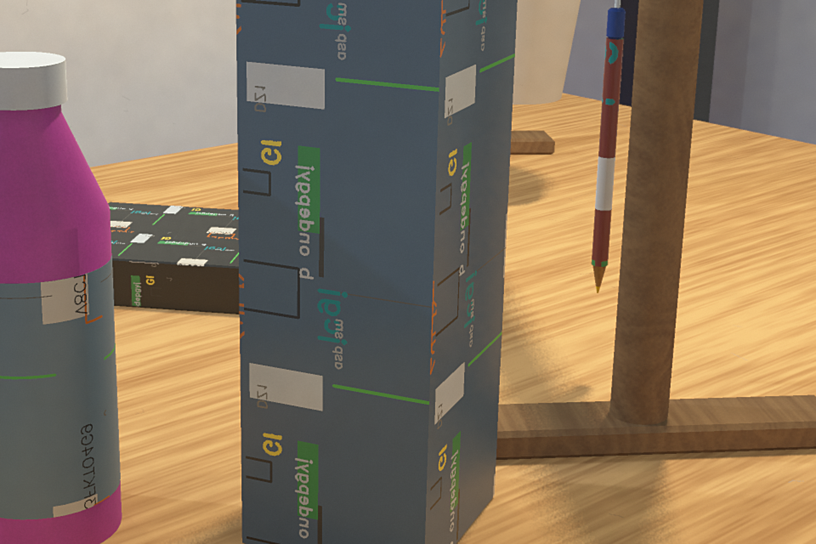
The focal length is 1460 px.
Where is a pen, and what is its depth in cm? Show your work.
Pixel: (608, 142)
Edges: (597, 292), (616, 7)
Size in pixels = √((616 − 597)² + (292 − 7)²) = 286 px
Actual size ≈ 12.2 cm
Depth = focal length × actual size ÷ size in pixels = 1460 × 12.2 ÷ 286 = 62.3 cm
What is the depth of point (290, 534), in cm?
48.5
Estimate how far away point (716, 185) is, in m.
0.982
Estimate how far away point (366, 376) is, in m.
0.457
